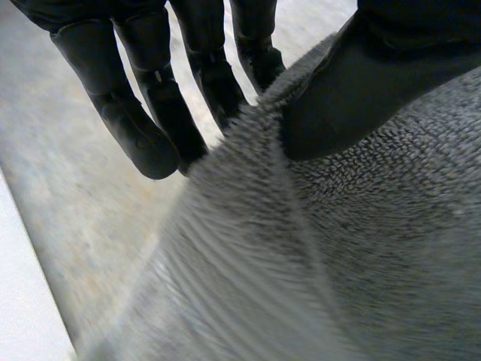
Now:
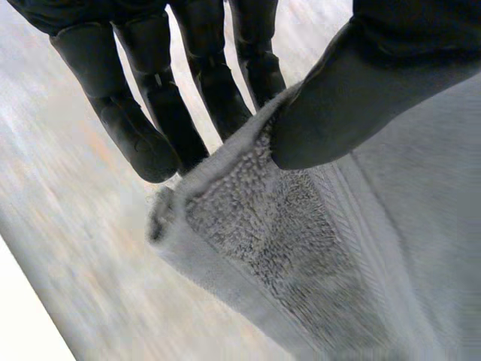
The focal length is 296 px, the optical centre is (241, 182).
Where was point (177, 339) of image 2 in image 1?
out of view
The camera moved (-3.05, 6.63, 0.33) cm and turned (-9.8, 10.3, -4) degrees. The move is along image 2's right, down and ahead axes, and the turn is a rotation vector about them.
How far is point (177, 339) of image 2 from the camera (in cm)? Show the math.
Same point in image 1: out of view, so can't triangulate
Depth ≈ 51.3 cm
